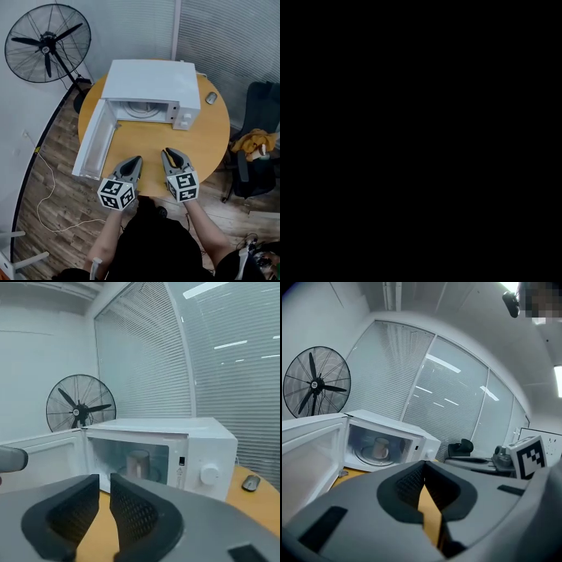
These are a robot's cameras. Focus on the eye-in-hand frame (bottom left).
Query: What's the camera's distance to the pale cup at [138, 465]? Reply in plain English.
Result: Roughly 40.4cm.
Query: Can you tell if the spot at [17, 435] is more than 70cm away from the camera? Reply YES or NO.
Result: YES
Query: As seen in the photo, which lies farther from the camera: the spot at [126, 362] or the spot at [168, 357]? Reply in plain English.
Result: The spot at [126, 362], it's more distant.
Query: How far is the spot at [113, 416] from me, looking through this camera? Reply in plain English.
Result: 117.5cm, roughly.
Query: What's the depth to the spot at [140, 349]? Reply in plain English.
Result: Somewhere near 103.4cm.
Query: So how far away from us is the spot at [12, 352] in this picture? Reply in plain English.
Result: Roughly 81.0cm.
